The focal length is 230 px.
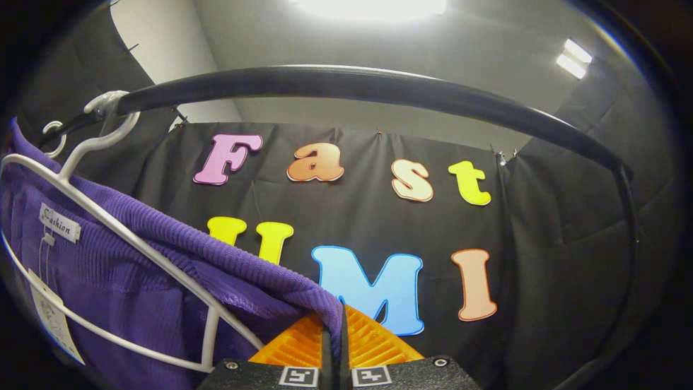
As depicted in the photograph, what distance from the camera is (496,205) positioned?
33.48 inches

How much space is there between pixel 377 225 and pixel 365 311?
0.327 meters

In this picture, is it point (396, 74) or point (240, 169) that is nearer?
point (396, 74)

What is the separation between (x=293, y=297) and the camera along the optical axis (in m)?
0.117

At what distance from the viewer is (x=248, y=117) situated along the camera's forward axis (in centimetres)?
230.8

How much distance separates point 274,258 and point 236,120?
6.857 feet

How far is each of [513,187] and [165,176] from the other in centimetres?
158.6

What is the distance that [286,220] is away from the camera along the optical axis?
0.764 metres

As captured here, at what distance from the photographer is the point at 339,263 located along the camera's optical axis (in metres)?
0.655

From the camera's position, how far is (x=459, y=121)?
2129mm

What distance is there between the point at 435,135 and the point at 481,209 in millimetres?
1819

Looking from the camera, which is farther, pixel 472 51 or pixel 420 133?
pixel 420 133

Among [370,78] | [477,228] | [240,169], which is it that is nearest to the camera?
[370,78]

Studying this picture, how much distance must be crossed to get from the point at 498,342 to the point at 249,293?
0.926 meters

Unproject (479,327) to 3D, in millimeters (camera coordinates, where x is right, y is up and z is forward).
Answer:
(468, -507, 551)

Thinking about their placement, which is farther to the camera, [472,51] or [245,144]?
[472,51]

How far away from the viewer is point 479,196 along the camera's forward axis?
2.858 ft

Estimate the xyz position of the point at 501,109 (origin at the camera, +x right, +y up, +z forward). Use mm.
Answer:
(71, 44, 78)

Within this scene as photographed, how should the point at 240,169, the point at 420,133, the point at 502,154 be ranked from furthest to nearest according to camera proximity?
the point at 420,133
the point at 502,154
the point at 240,169

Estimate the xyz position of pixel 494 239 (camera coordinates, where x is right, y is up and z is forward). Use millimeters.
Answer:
(593, -193, 752)

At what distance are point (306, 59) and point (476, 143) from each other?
7.060ft

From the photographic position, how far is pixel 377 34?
1.333 m

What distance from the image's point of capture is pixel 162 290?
0.109 metres
